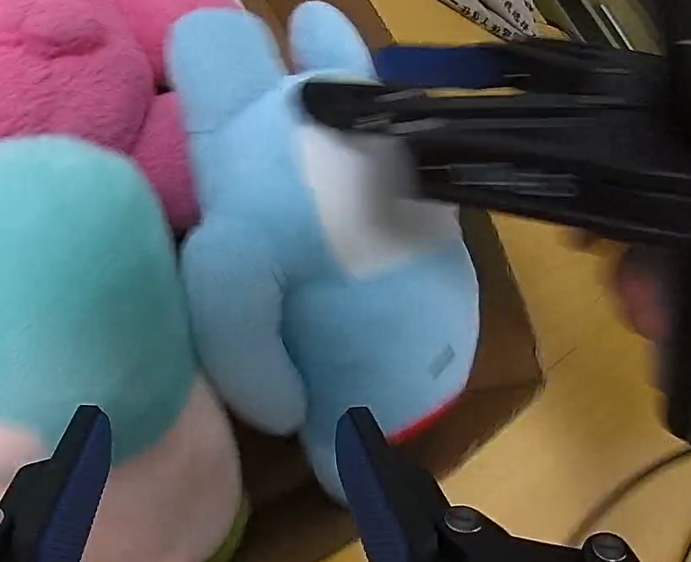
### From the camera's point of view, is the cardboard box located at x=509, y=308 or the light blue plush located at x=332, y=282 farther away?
The cardboard box

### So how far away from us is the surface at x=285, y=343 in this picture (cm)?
18.2 centimetres

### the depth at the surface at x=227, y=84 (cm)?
16.7 centimetres

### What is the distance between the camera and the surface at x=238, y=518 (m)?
0.185 metres

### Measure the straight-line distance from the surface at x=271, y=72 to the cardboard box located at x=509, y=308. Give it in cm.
17.9 centimetres

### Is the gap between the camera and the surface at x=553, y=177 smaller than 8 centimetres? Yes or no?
No

